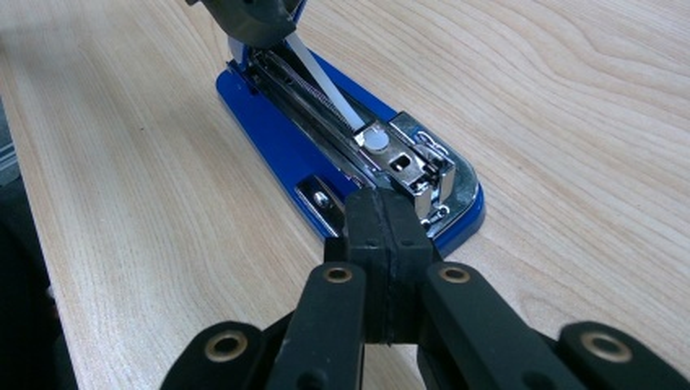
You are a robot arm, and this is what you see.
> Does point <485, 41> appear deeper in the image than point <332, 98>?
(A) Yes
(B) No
(A) Yes
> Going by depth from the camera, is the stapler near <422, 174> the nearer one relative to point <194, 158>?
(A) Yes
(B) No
(A) Yes
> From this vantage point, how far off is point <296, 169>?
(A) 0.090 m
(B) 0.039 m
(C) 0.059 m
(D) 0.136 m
(D) 0.136 m
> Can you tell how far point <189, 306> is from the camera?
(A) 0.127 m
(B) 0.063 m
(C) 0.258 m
(A) 0.127 m
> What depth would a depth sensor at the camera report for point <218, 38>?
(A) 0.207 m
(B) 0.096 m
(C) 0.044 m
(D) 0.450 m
(A) 0.207 m
